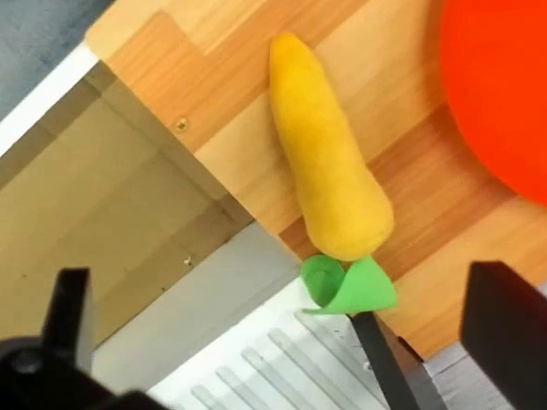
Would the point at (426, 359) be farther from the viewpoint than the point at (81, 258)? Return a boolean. False
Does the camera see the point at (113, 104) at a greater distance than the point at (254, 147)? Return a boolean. True
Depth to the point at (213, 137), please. 33.3 cm
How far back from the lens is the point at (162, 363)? 39.8 cm
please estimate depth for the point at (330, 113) 30.8 cm
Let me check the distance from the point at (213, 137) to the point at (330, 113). 5.9 cm
